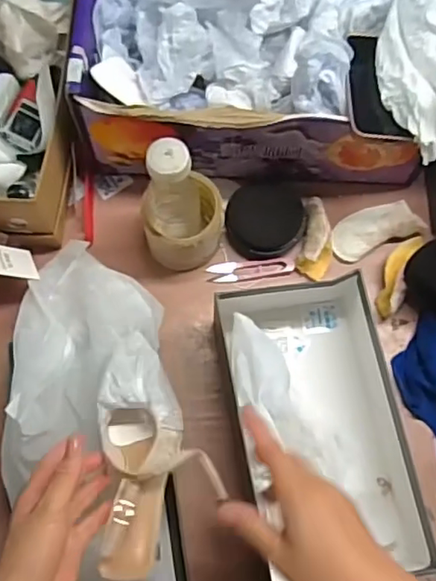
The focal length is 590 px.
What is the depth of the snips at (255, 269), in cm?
70.1
